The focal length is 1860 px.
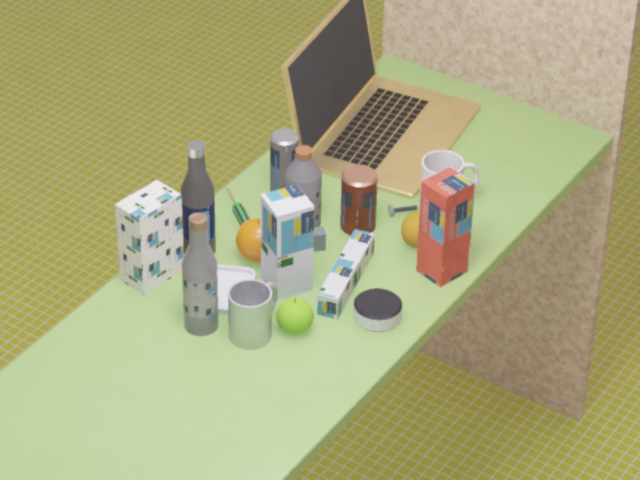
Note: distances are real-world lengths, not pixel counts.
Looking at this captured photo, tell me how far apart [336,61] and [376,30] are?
182.8cm

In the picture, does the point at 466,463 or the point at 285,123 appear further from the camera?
the point at 285,123

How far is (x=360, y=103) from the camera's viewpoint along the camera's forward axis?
3.729m

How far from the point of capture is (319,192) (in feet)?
11.065

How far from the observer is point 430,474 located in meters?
4.000

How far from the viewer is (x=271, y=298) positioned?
3.119m

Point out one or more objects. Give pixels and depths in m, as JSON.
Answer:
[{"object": "can", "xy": [377, 310], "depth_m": 3.183}]

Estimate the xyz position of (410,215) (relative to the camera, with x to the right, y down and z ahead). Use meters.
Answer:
(0.164, -0.044, 3.359)

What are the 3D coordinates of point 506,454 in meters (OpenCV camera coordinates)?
(0.407, 0.468, 4.052)

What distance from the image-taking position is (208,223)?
10.822 ft

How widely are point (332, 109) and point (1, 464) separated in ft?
3.545

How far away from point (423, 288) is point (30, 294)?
1466 mm

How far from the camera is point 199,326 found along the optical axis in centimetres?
316.2

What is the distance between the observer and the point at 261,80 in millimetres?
5219

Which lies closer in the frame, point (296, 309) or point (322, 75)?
point (296, 309)

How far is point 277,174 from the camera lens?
3.447 m

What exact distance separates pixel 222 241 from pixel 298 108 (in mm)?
315

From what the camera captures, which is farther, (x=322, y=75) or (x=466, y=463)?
(x=466, y=463)
